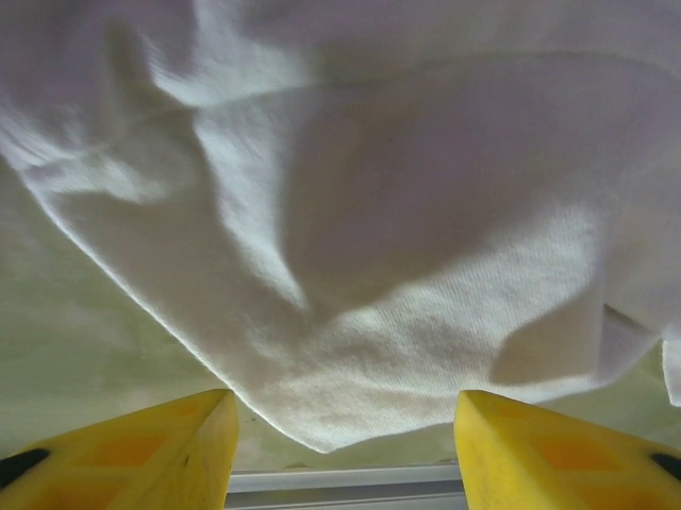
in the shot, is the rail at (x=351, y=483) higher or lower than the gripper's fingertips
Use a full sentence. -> The rail at (x=351, y=483) is lower in the shot.
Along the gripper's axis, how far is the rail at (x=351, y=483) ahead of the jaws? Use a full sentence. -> The approach-axis offset between the TCP and the rail at (x=351, y=483) is 1.0 centimeters.
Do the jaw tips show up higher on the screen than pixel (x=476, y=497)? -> Yes.
